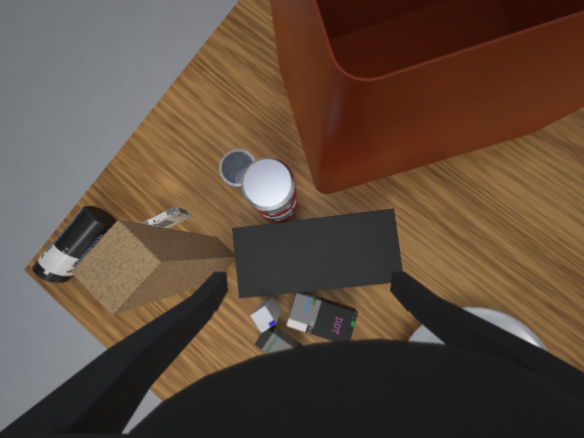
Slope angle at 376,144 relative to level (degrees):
90 degrees
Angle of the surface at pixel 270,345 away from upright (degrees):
90 degrees
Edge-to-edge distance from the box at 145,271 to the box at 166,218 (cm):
5.7 centimeters
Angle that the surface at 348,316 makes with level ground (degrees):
0 degrees
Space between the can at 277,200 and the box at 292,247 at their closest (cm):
0.6 centimeters
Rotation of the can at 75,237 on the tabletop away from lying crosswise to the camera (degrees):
49 degrees
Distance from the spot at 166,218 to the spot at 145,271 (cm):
20.6 centimeters
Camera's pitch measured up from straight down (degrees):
9 degrees
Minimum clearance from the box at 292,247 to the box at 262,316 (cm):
0.9 centimeters
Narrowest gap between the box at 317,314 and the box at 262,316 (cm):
1.5 centimeters
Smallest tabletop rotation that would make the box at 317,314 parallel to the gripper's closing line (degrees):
17 degrees
